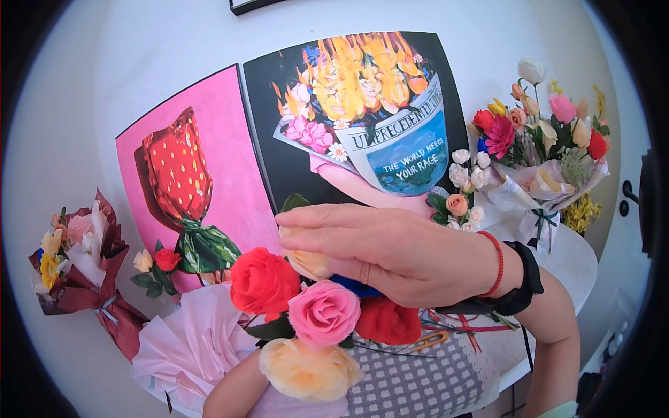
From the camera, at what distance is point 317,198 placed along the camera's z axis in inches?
17.78

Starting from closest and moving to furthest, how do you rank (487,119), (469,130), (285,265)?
(285,265), (487,119), (469,130)

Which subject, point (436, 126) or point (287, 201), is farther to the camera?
point (436, 126)

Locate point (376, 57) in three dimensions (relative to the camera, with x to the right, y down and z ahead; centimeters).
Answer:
(9.7, -30.8, 36.3)

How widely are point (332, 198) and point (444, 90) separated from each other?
356 millimetres

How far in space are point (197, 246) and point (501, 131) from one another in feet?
2.493

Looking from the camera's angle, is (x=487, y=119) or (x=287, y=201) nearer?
(x=287, y=201)

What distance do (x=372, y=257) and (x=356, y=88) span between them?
1.244 feet

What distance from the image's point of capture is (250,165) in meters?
0.425

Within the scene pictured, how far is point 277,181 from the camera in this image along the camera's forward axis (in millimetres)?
439

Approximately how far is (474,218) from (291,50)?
1.696ft

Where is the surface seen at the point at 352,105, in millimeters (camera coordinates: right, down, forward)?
(45, -198, 393)

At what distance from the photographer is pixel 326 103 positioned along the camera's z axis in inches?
15.49

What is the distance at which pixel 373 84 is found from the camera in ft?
1.248

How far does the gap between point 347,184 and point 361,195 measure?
3.7 cm

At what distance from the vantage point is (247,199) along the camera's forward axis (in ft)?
1.448

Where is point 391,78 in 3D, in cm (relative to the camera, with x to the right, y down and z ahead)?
(12.7, -26.1, 37.5)

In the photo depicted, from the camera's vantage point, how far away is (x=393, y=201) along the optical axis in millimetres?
438

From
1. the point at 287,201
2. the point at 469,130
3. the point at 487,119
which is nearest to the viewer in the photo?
the point at 287,201

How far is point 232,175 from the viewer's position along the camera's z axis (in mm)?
428

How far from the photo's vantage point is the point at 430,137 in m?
0.408

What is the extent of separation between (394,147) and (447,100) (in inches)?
6.99
